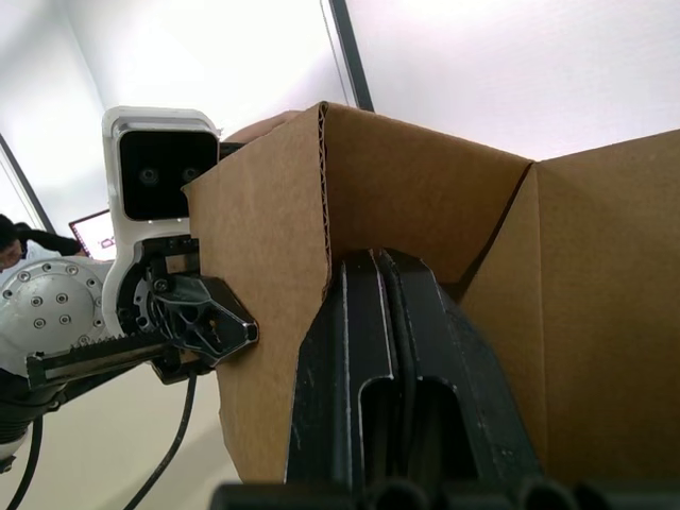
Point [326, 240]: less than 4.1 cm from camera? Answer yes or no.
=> No.
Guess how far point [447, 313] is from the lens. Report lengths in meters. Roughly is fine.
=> Roughly 0.07 m.
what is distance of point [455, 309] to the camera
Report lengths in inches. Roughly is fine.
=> Close to 3 in.
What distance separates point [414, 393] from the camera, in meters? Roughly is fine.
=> Approximately 0.06 m.
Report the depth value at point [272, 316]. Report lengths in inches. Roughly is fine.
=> I'd say 4 in.
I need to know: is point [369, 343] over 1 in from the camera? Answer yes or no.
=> Yes.
